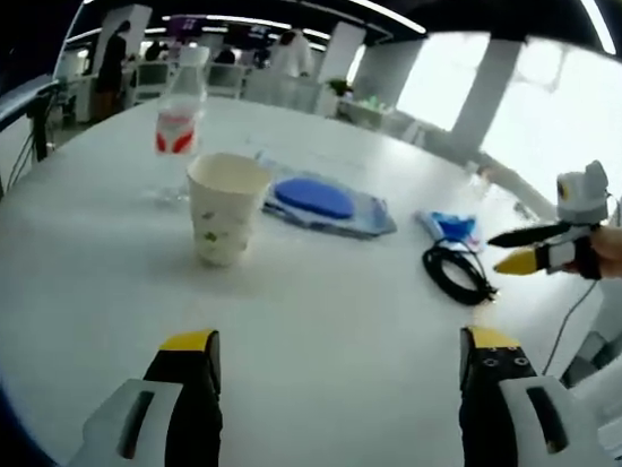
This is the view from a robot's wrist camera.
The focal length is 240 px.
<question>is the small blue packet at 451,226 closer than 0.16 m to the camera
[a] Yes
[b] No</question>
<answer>[b] No</answer>
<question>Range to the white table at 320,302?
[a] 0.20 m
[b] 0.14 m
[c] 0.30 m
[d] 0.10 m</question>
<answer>[a] 0.20 m</answer>
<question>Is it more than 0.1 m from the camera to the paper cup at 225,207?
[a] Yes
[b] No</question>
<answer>[a] Yes</answer>
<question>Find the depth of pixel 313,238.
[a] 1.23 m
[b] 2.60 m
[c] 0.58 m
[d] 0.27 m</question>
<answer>[d] 0.27 m</answer>
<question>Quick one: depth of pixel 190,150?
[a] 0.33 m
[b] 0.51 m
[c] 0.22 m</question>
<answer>[c] 0.22 m</answer>
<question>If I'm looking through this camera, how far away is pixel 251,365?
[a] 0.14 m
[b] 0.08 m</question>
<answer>[a] 0.14 m</answer>
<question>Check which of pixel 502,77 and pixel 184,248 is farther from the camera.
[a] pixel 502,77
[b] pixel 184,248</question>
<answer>[a] pixel 502,77</answer>
